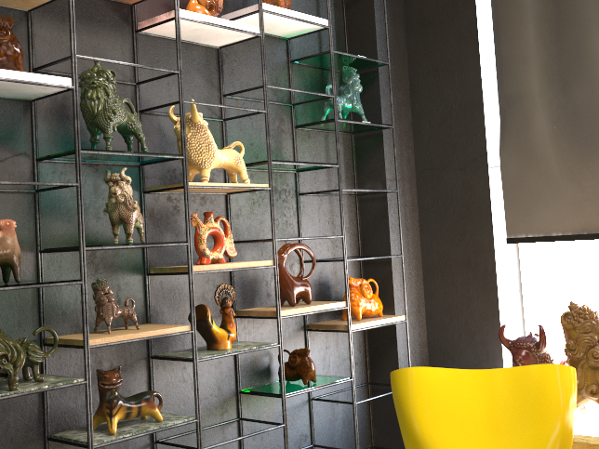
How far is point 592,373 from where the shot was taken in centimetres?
338

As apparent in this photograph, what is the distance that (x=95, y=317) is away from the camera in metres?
3.13

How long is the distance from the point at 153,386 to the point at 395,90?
215 cm

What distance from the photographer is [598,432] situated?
135 inches

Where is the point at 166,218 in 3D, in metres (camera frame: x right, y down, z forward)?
(-0.56, -0.02, 3.44)

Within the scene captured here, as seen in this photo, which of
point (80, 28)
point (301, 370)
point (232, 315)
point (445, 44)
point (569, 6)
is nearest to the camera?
point (80, 28)

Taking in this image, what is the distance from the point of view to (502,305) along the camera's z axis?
436 cm

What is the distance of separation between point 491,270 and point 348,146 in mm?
990

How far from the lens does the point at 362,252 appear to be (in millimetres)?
4505

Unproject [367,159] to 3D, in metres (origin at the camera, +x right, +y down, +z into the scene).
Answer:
(0.37, -0.35, 4.47)

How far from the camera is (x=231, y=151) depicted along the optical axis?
3.48 meters

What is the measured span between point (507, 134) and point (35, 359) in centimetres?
266

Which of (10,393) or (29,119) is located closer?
(10,393)

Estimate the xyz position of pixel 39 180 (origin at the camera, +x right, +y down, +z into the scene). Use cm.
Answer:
(-95, -16, 296)

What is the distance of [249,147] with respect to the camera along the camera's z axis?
3.86 metres

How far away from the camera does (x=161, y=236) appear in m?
3.41

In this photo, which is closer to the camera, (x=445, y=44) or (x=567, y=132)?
(x=567, y=132)

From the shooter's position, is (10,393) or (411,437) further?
(411,437)

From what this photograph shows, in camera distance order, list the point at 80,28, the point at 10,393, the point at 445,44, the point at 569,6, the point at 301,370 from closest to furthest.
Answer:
the point at 10,393, the point at 80,28, the point at 301,370, the point at 569,6, the point at 445,44

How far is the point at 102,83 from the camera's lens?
2939 mm

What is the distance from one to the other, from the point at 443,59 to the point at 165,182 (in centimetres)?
186

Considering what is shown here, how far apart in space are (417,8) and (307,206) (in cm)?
134

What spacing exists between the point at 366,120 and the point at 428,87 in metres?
0.52
